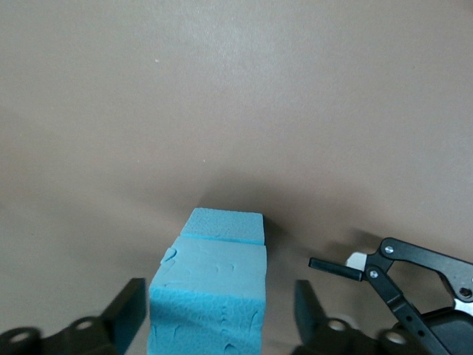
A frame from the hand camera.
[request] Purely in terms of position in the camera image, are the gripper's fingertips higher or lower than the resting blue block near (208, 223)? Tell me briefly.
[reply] In the camera image, the gripper's fingertips appear lower than the resting blue block near (208, 223).
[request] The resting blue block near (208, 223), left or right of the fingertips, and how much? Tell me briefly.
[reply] Probably 1.3 cm left.
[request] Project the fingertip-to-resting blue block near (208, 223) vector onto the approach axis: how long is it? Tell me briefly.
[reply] Around 5.4 cm forward.
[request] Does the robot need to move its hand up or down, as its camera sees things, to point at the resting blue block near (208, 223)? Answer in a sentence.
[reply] Go up to aim at the resting blue block near (208, 223).
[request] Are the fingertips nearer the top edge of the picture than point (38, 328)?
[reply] Yes.
